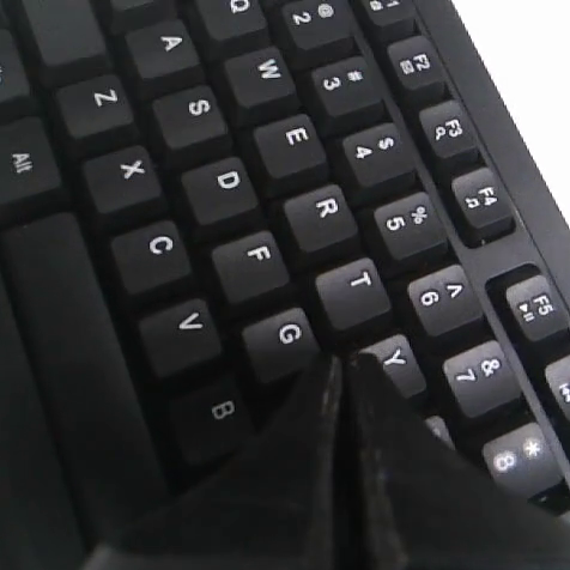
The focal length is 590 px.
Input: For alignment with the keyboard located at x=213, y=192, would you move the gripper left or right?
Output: left
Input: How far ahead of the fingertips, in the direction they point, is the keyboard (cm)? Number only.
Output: 2.8
